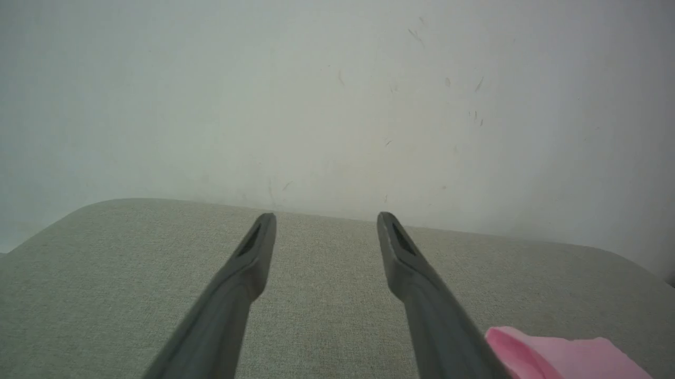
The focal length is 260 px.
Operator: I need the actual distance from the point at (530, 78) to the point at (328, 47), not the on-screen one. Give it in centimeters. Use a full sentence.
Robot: As the crow flies, the point at (530, 78) to the point at (328, 47) is 39.4 cm.
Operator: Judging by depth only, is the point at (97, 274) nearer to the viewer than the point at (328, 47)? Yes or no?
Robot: Yes
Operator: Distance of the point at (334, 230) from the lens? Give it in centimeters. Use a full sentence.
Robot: The depth of the point at (334, 230) is 42.3 cm.
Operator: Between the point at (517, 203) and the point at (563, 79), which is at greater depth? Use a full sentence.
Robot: Given the point at (517, 203) and the point at (563, 79), the farther one from the lens is the point at (517, 203).
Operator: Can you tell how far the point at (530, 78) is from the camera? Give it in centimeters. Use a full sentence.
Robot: From where the picture was taken, the point at (530, 78) is about 49.7 cm away.
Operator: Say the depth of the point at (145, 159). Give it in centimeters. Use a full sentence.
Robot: Along the camera's viewing axis, the point at (145, 159) is 54.9 cm out.
